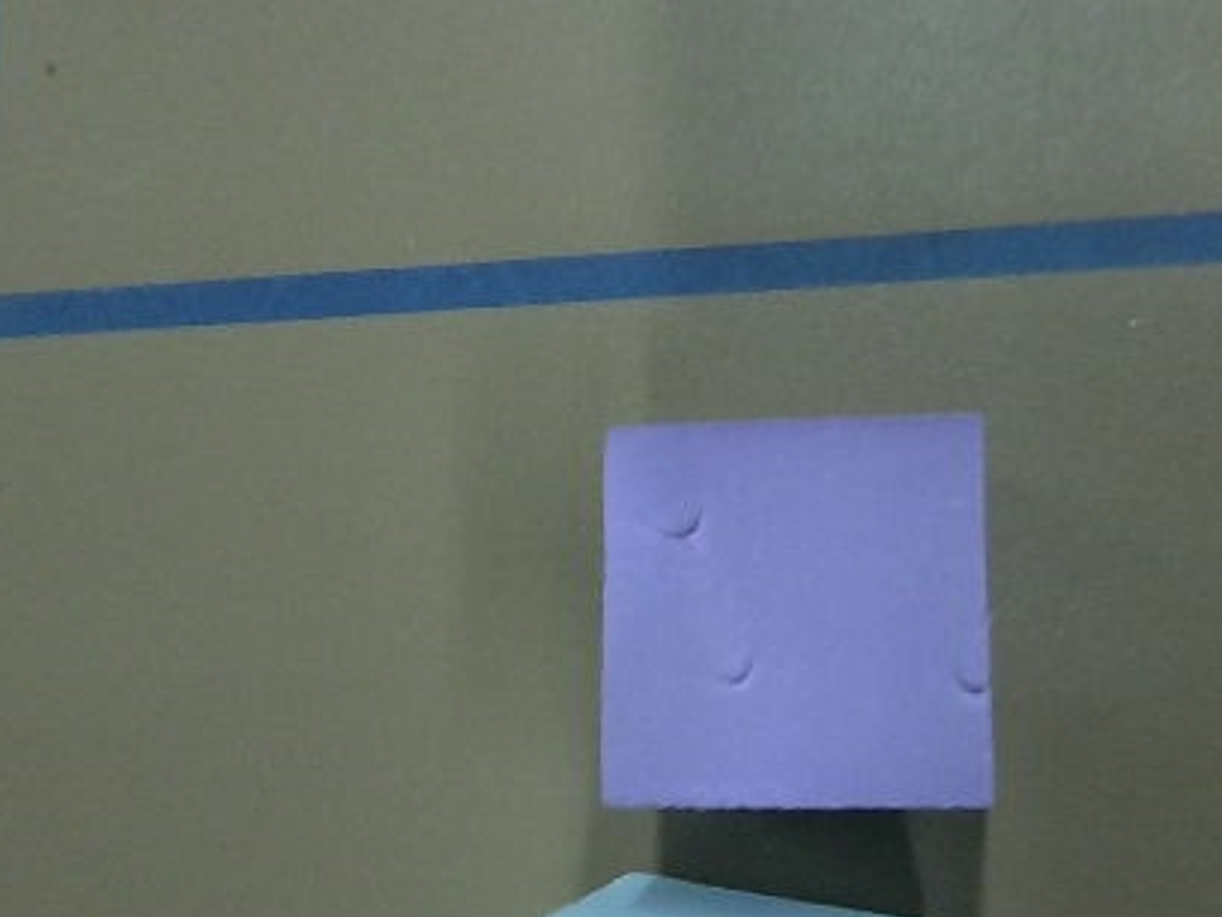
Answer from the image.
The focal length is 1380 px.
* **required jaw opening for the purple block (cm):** 6.0
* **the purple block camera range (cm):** 21.3
